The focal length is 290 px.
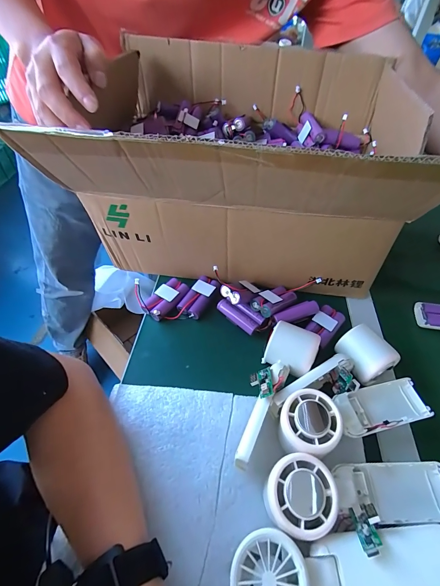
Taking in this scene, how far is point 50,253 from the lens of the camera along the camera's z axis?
71.9cm

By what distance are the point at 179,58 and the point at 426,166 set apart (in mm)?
411

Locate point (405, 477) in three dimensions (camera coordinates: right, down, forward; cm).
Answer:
(17.7, 17.4, 27.2)

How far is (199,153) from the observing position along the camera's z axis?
0.779 feet

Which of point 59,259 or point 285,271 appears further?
point 59,259

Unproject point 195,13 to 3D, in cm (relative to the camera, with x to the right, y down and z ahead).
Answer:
(-3.3, -39.0, 37.7)

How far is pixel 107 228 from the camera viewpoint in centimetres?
39.4

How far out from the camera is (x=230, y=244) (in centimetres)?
38.6

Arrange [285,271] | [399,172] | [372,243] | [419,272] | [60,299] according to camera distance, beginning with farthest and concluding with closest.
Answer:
[60,299] > [419,272] > [285,271] > [372,243] > [399,172]

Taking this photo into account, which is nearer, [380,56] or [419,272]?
[380,56]

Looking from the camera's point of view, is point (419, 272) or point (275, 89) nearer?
point (275, 89)

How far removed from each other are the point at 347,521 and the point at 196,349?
0.762 ft

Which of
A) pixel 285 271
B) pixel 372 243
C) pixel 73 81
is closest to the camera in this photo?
pixel 73 81

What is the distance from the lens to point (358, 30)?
38.3 cm

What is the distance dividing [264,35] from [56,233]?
583 mm

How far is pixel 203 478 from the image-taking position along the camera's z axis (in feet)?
0.960

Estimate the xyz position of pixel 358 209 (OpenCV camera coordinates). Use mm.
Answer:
(150, -91, 293)

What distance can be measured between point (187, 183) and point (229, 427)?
262 millimetres

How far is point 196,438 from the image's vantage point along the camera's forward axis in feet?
1.032

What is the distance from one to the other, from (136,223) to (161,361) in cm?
18.0

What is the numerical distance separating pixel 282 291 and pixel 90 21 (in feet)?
1.605

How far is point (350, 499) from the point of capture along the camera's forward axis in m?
0.250

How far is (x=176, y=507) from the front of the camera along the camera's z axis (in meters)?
0.280
